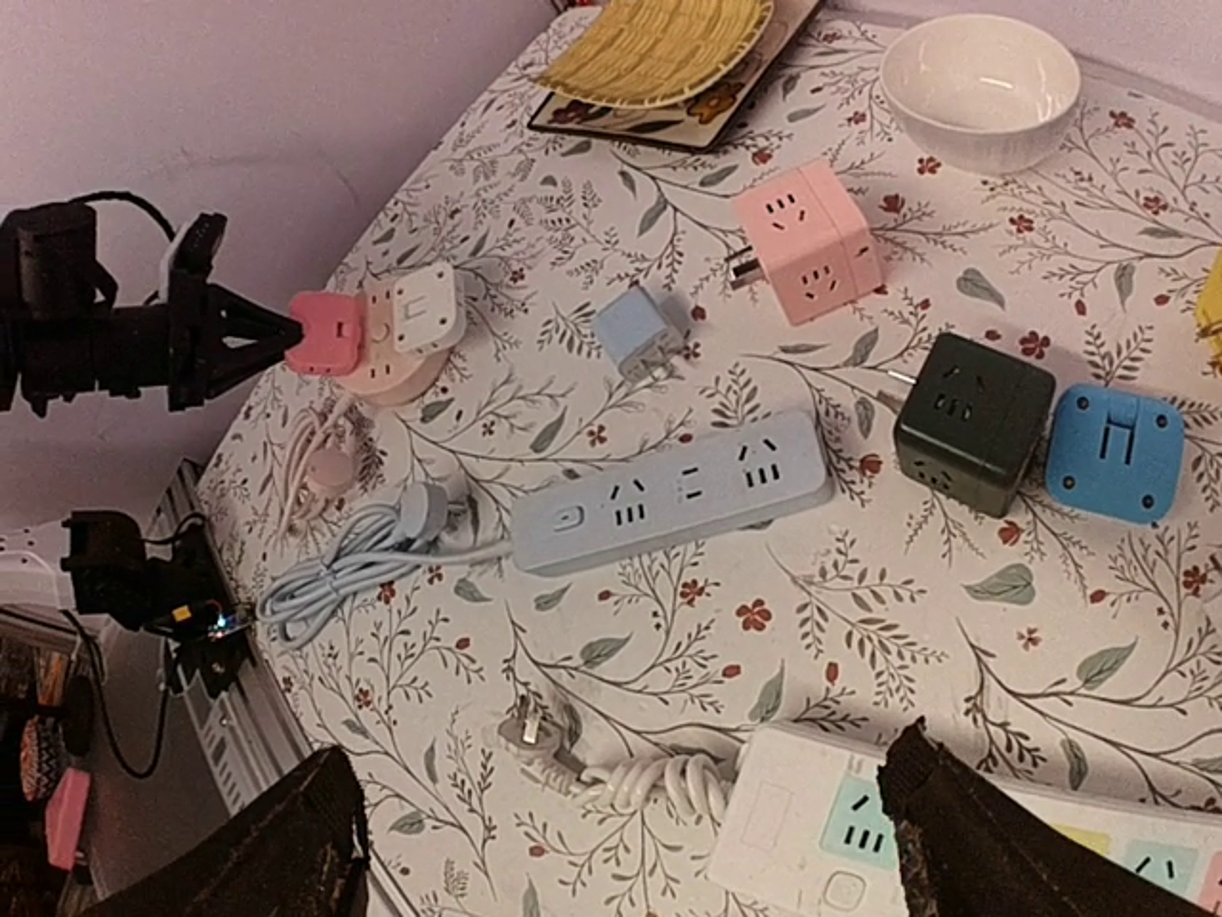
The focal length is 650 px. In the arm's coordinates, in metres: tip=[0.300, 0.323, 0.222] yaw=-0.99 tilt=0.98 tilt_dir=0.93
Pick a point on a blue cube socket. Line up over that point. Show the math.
Blue cube socket: at (1117, 440)
Going straight down, the gripper lands at: (826, 751)
Offset right in the image ≈ 0.152 m
Offset up in the image ≈ 0.106 m
Image right, in the arm's axes = (cos(yaw), sin(yaw)) = (cos(-0.99), sin(-0.99)) = (0.549, -0.836)
Image up, in the arm's axes = (-sin(yaw), cos(yaw)) = (0.836, 0.549)
Move = offset right × image right + offset up × image up = 0.152 × (0.549, -0.836) + 0.106 × (0.836, 0.549) = (0.172, -0.069) m
New position = tip + move = (0.300, 0.323) + (0.172, -0.069) = (0.472, 0.254) m
Length of the move = √(0.172² + (-0.069)²) = 0.185 m
Lined up already (within 0.02 m)? 0.185 ≥ 0.02, so no
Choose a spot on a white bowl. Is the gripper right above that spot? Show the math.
White bowl: at (982, 86)
Going straight down, the gripper lands at: (826, 751)
Offset right in the image ≈ 0.172 m
Offset up in the image ≈ 0.343 m
Image right, in the arm's axes = (cos(yaw), sin(yaw)) = (cos(-0.99), sin(-0.99)) = (0.549, -0.836)
Image up, in the arm's axes = (-sin(yaw), cos(yaw)) = (0.836, 0.549)
Move = offset right × image right + offset up × image up = 0.172 × (0.549, -0.836) + 0.343 × (0.836, 0.549) = (0.381, 0.045) m
New position = tip + move = (0.300, 0.323) + (0.381, 0.045) = (0.681, 0.368) m
Length of the move = √(0.381² + 0.045²) = 0.384 m
Lined up (within 0.02 m)? 0.384 ≥ 0.02, so no
